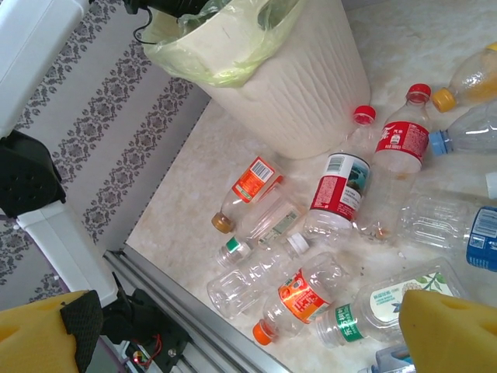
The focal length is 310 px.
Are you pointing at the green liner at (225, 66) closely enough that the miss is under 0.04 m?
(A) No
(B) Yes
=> A
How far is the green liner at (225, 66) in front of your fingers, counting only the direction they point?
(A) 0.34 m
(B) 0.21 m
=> A
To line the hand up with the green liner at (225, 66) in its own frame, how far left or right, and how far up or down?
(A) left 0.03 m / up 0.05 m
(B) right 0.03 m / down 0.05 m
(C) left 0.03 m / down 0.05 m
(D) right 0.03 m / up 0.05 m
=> A
